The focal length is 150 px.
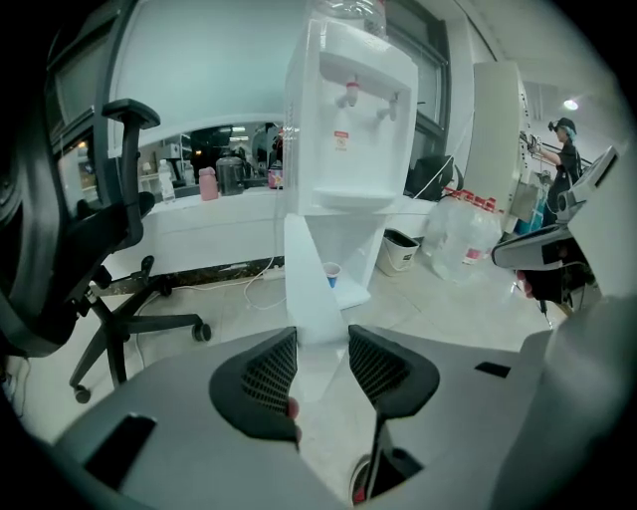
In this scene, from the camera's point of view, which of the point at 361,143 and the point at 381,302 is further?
the point at 381,302

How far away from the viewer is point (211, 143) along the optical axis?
0.630 meters

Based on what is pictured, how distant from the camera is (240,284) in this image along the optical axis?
2.119ft

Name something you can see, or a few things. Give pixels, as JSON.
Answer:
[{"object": "door", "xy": [310, 289]}]

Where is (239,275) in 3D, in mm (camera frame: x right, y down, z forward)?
(-386, 100, 672)

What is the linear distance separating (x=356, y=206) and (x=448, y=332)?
637 millimetres

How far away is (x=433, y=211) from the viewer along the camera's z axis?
0.914 metres

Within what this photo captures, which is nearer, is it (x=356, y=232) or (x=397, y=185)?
(x=397, y=185)

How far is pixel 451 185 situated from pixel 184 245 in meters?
1.658

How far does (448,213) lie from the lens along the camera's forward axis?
2.465 ft

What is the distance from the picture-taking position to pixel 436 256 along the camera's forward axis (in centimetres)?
81.1

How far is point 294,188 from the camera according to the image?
0.313 metres

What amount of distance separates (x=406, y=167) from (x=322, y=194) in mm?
250

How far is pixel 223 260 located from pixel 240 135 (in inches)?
27.72

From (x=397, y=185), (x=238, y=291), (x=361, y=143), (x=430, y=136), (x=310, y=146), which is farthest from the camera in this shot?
(x=430, y=136)

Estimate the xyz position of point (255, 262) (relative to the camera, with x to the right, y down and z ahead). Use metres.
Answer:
(-0.301, 0.036, 0.674)

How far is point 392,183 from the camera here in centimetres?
36.2

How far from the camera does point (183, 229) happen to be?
0.483m
